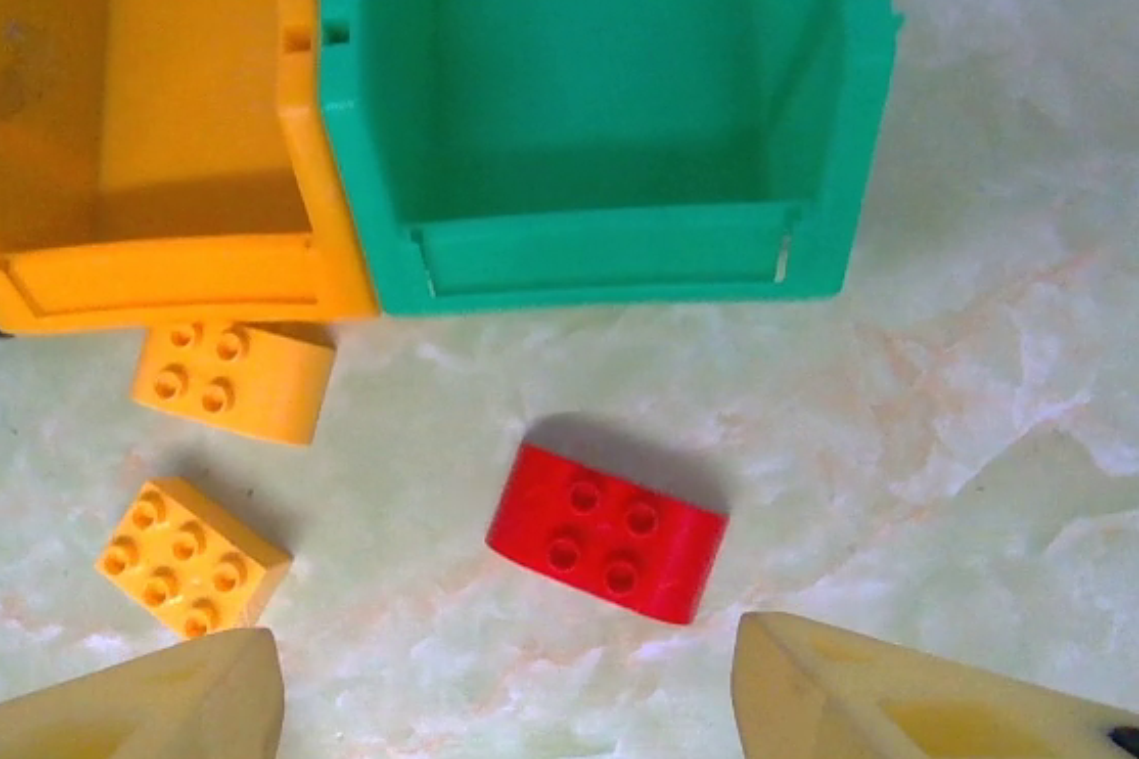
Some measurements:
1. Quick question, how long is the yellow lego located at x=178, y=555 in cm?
4.9 cm
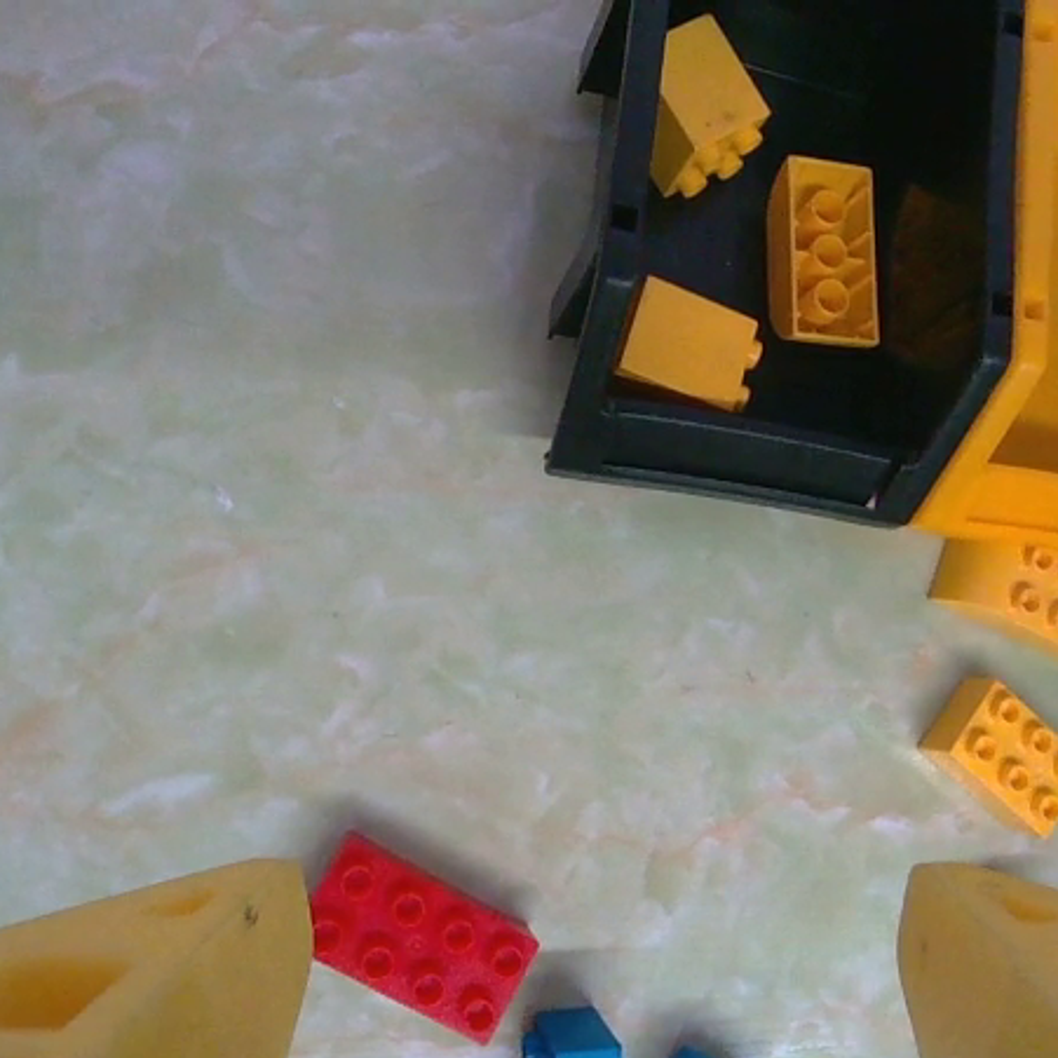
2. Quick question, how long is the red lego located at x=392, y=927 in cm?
6.3 cm
